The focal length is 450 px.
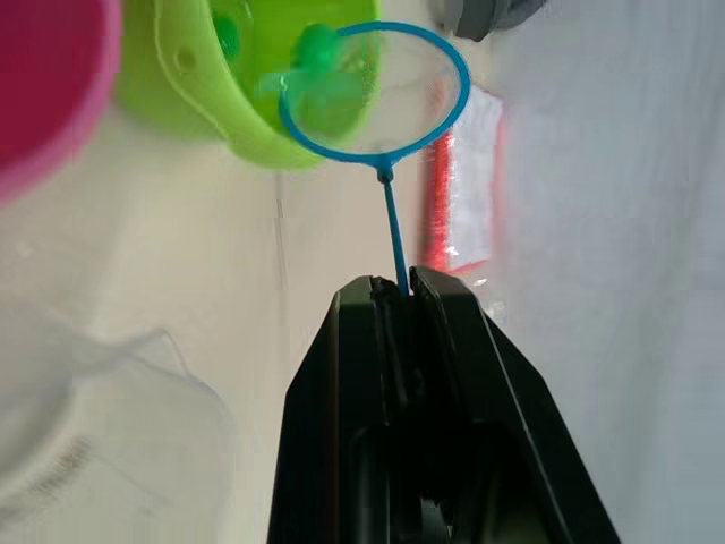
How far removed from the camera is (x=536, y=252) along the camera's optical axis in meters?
0.609

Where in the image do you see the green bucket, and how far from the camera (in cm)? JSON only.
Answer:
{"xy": [221, 85], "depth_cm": 16.2}

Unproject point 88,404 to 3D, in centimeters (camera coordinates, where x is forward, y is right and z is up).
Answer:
(21.2, -13.2, -6.6)

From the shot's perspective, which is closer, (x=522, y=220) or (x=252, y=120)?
(x=252, y=120)

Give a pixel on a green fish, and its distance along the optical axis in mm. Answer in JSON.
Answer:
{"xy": [312, 51], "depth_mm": 178}

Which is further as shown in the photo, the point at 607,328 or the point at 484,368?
the point at 607,328

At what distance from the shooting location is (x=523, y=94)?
1.930ft

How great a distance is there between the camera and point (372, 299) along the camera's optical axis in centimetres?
7.5

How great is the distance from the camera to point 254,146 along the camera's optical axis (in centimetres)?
18.1

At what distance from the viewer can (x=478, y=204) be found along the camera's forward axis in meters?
0.548

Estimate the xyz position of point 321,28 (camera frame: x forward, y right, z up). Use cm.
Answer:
(17.8, -1.7, 9.6)

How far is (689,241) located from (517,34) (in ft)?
1.104

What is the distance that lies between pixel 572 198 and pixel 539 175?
5.3cm

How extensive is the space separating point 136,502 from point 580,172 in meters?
0.574

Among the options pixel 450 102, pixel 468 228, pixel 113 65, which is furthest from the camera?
pixel 468 228

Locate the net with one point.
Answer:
(374, 92)

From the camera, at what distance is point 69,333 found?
203 mm

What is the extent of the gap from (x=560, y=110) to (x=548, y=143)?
0.042 m

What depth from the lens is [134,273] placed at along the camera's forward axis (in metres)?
0.226

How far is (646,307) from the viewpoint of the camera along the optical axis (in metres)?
0.548
